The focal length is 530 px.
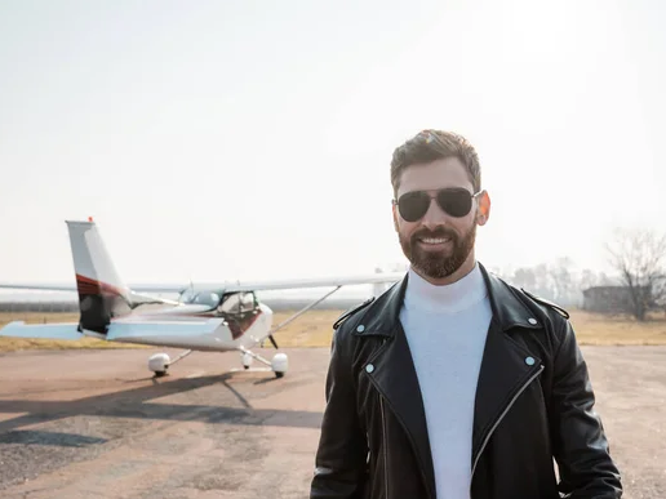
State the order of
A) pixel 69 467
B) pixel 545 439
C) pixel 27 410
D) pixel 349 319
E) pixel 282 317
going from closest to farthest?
pixel 545 439
pixel 349 319
pixel 69 467
pixel 27 410
pixel 282 317

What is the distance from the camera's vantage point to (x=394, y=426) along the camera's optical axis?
179 cm

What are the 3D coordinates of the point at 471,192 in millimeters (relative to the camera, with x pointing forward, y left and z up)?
(1899, -494, 202)

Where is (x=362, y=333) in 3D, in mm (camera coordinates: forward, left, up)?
(2003, -109, -315)

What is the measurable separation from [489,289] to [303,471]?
4740 mm

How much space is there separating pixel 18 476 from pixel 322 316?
2356 inches

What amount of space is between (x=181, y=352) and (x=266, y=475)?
15311 mm

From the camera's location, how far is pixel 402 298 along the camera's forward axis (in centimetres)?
206

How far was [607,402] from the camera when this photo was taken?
9.63 m

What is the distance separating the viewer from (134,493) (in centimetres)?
527

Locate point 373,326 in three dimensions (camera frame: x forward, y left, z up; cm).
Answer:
(199, -15, -29)

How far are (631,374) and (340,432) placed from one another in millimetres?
13442

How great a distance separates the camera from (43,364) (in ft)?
54.6

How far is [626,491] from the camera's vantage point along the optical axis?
5.12m

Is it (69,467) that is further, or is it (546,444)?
(69,467)

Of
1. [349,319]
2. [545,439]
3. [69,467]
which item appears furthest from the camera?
[69,467]

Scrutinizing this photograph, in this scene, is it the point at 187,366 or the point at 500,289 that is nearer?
the point at 500,289

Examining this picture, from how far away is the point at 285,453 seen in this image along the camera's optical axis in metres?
6.76

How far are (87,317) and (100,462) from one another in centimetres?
613

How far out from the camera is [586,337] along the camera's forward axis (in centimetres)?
2506

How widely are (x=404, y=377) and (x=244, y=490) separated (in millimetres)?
4177

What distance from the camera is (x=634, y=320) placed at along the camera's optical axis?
128ft

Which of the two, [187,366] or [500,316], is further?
[187,366]
